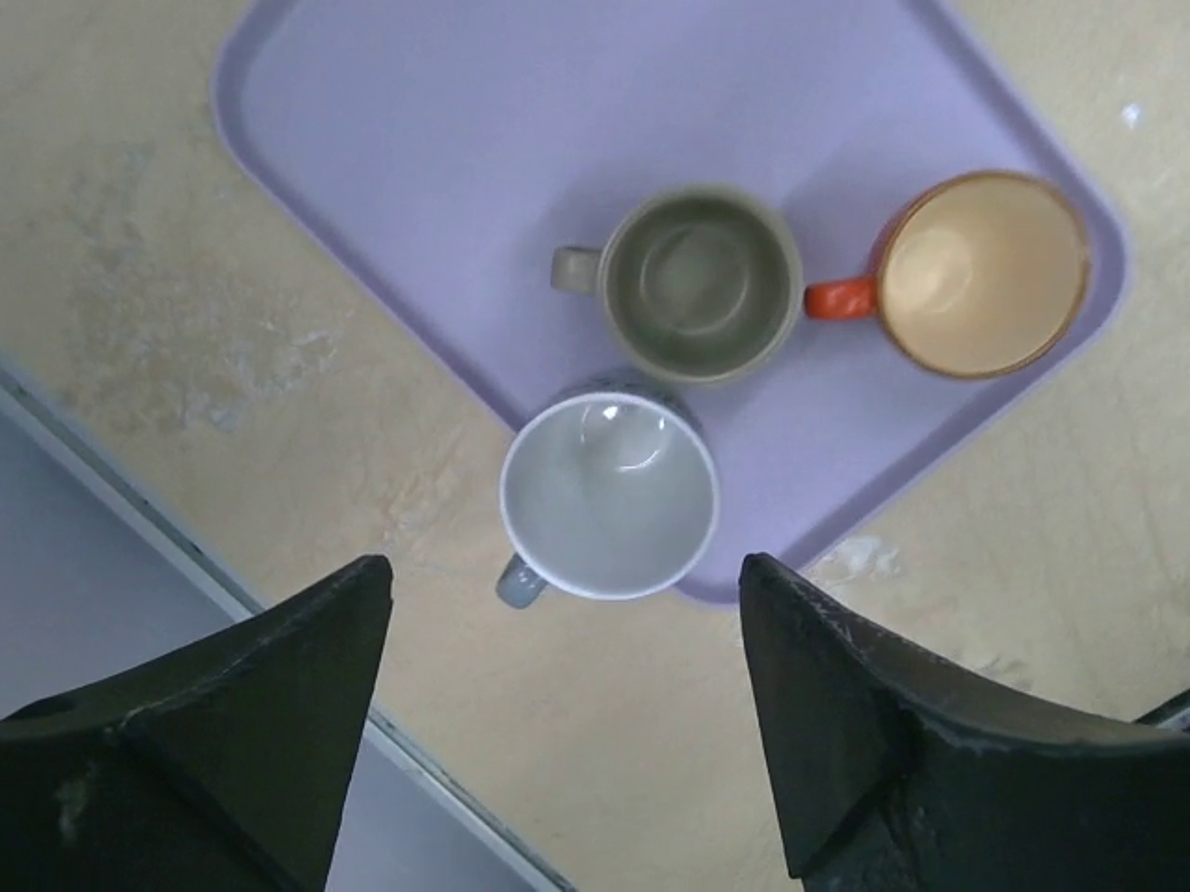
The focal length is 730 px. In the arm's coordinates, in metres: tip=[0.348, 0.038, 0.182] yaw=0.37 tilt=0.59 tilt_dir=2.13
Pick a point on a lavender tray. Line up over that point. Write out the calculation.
Lavender tray: pixel (443, 140)
Spot straight below the gripper: (629, 415)
Error right in the image ~ -0.075 m
Error up in the image ~ 0.109 m
Image right, in the arm's axes = (cos(yaw), sin(yaw)) = (cos(0.37), sin(0.37)) = (0.932, 0.362)
Image up, in the arm's axes = (-sin(yaw), cos(yaw)) = (-0.362, 0.932)
Move = error right * image right + error up * image up = -0.075 * (0.932, 0.362) + 0.109 * (-0.362, 0.932) = (-0.109, 0.074) m
New position = tip + move = (0.348, 0.038) + (-0.109, 0.074) = (0.239, 0.112) m
Length of the move = sqrt((-0.109)**2 + 0.074**2) = 0.132 m
Already lined up (within 0.02 m)? 0.132 >= 0.02, so no
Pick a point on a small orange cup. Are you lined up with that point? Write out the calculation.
Small orange cup: pixel (977, 279)
Spot straight below the gripper: (629, 415)
Error right in the image ~ 0.115 m
Error up in the image ~ 0.057 m
Image right, in the arm's axes = (cos(yaw), sin(yaw)) = (cos(0.37), sin(0.37)) = (0.932, 0.362)
Image up, in the arm's axes = (-sin(yaw), cos(yaw)) = (-0.362, 0.932)
Move = error right * image right + error up * image up = 0.115 * (0.932, 0.362) + 0.057 * (-0.362, 0.932) = (0.087, 0.095) m
New position = tip + move = (0.348, 0.038) + (0.087, 0.095) = (0.435, 0.133) m
Length of the move = sqrt(0.087**2 + 0.095**2) = 0.129 m
Lined up (within 0.02 m)? 0.129 >= 0.02, so no
